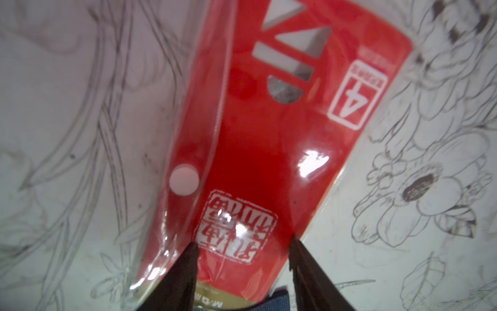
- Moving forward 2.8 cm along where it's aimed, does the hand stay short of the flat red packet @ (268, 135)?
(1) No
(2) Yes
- (1) No
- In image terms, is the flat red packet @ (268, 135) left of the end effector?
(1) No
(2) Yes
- (1) No
